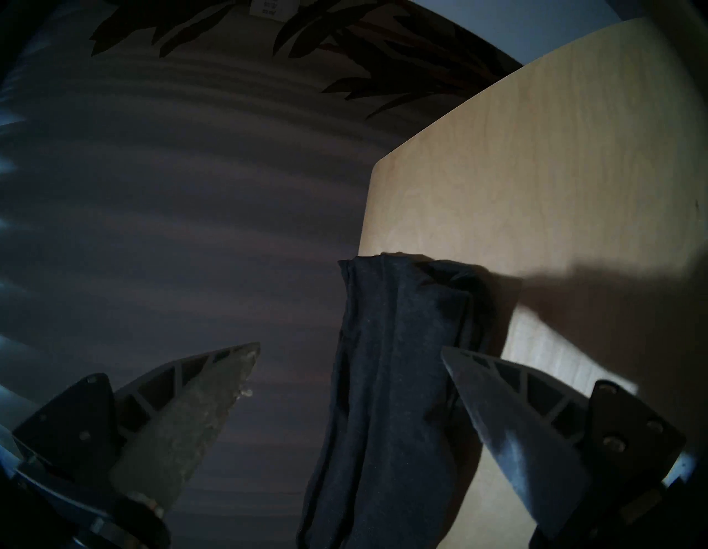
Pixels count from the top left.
Pixel (383,44) lies at roughly 70.9 cm from the camera.
The camera is separated from pixel (403,527) by 17.9 cm.
Comparing how far pixel (414,476) and pixel (535,247) are from the camera, the nearer is pixel (535,247).
Looking through the camera, pixel (266,520) is about 96.4 cm away.
distance from pixel (510,252) to pixel (403,527) is roughly 22.3 cm
The distance between the camera and pixel (510,252) comes out to 17.2 cm.
